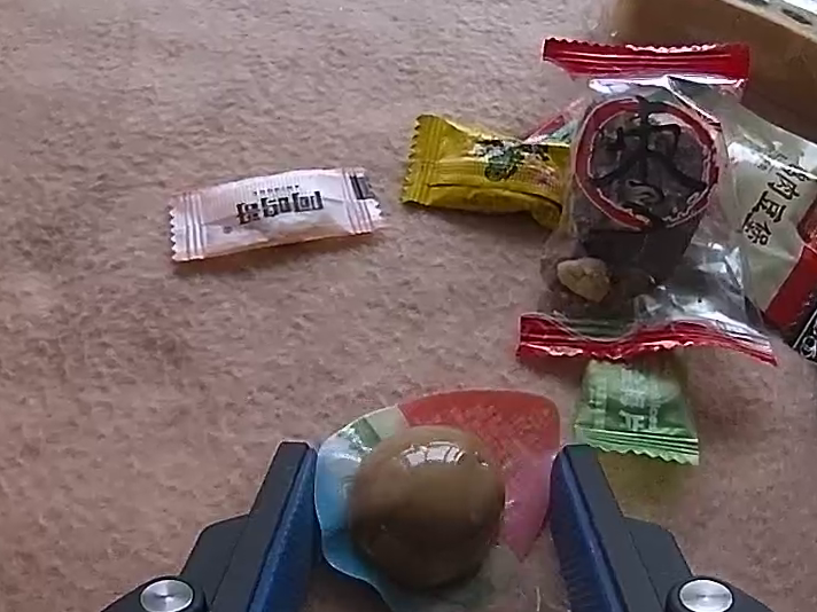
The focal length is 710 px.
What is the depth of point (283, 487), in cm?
10.3
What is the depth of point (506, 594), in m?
0.11
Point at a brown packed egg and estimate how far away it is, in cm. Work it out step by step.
Pixel: (427, 495)
Edges: (348, 507), (503, 507)
Size in pixels = 503 − 348 = 155 px
Actual size ≈ 2.5 cm
Distance from the camera = focal length × actual size ÷ size in pixels = 710 × 2.5 ÷ 155 = 11.5 cm
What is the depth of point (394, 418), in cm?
12.9
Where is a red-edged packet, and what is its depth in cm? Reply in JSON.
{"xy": [644, 263], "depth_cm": 14.8}
